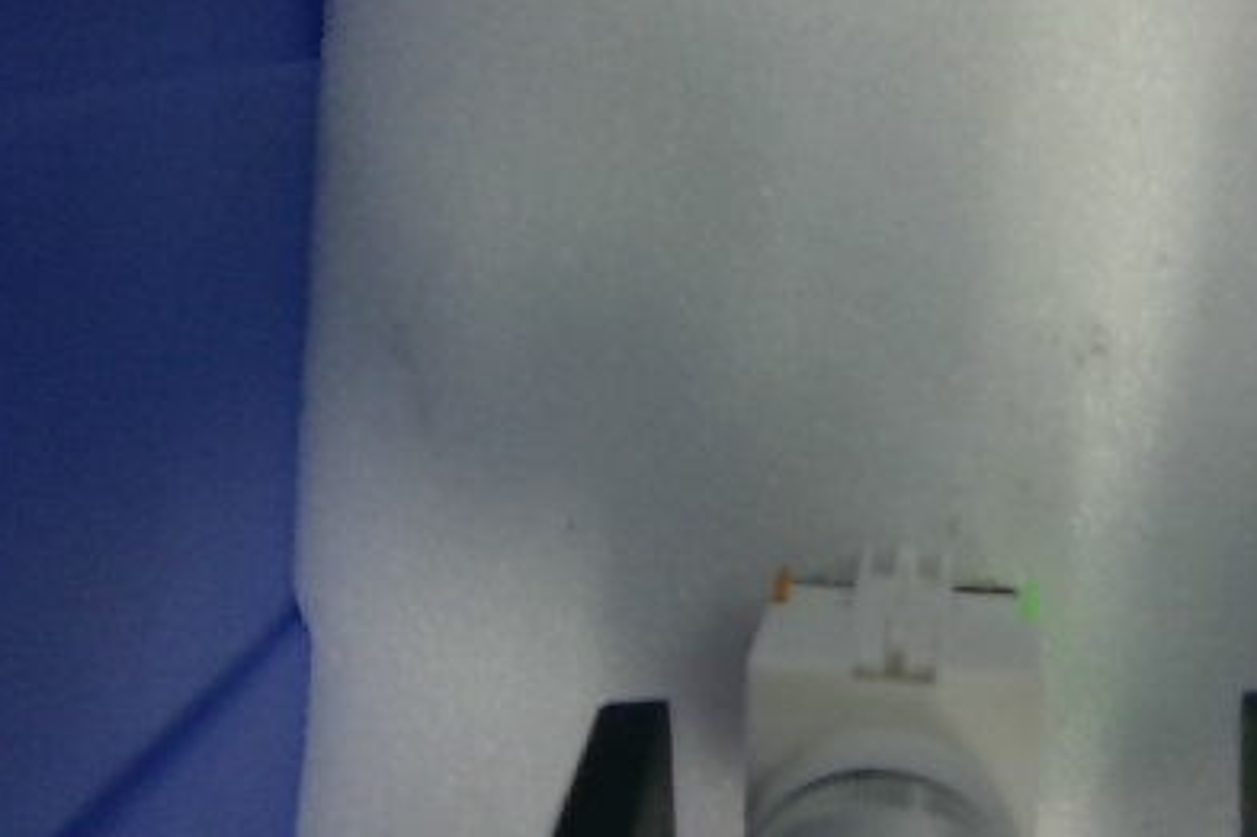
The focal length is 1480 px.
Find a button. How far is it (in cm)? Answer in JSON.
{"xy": [877, 835], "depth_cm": 15.6}
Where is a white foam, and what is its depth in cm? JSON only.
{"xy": [1095, 158], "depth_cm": 19.5}
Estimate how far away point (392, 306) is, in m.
0.204
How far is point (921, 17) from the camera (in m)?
0.193
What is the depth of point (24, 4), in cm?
13.5
